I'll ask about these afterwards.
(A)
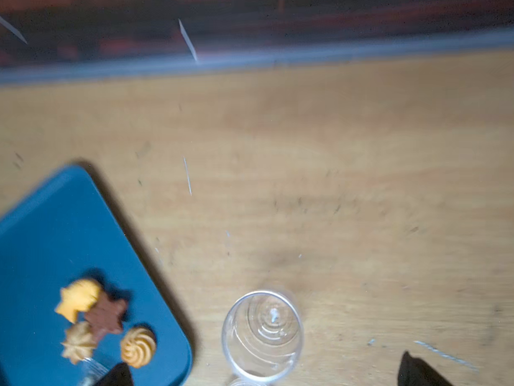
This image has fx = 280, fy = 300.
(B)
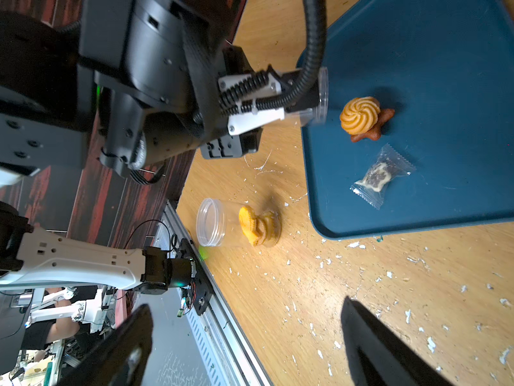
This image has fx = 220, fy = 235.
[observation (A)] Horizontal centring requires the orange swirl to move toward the right.
